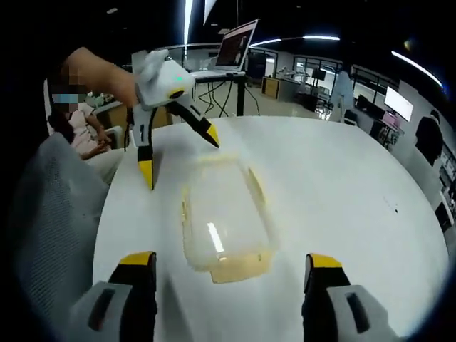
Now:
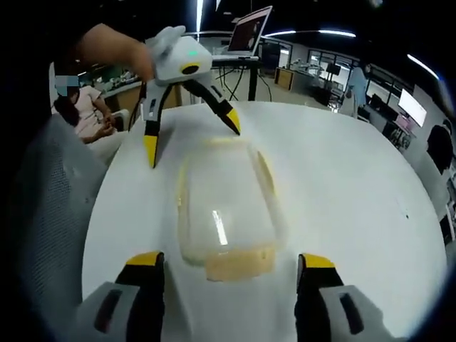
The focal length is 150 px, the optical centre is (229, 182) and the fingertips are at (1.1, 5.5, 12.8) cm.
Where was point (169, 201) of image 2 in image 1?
[171, 217]
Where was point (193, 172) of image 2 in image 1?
[192, 190]
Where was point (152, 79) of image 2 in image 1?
[138, 104]
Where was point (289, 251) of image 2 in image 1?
[283, 253]
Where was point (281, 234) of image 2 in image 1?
[274, 238]
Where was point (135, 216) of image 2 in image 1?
[139, 233]
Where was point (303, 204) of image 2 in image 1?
[293, 210]
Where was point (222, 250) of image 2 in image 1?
[223, 255]
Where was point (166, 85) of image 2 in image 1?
[152, 109]
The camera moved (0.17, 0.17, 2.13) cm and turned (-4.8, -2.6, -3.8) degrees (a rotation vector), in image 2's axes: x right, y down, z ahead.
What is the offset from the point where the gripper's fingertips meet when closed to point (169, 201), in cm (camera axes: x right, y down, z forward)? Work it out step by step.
Match in image 1: (171, 217)
Lens distortion: small
Without the rotation = (171, 217) rotated by (4.8, 2.6, 3.8) degrees = (178, 200)
Parallax in x = 178 − 169 = 9 px, too small to triangulate
Depth by eye ≈ 17.2 cm
Right of the camera ≈ -7.2 cm
Down from the camera ≈ 2.3 cm
Offset = (right, down, depth) − fingertips = (-7.2, 2.3, 17.2) − (1.1, 5.5, 12.8) = (-8.3, -3.2, 4.4) cm
If I closed now, would that point be between the fingertips? no
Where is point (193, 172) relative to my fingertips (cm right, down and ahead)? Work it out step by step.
Match in image 1: (192, 190)
Lens distortion: small
Without the rotation = (192, 190) rotated by (4.8, 2.6, 3.8) degrees = (199, 175)
Parallax in x = 199 − 193 = 6 px, too small to triangulate
Depth by eye ≈ 20.4 cm
Right of the camera = (x − centre x) × depth ÷ focal length = (193 − 229) × 20.4 ÷ 150 = -4.9 cm
Down from the camera = (y − centre y) × depth ÷ focal length = (172 − 182) × 20.4 ÷ 150 = -1.4 cm
Offset = (right, down, depth) − fingertips = (-4.9, -1.4, 20.4) − (1.1, 5.5, 12.8) = (-6.0, -6.9, 7.6) cm
If I closed now, would that point be between the fingertips? no
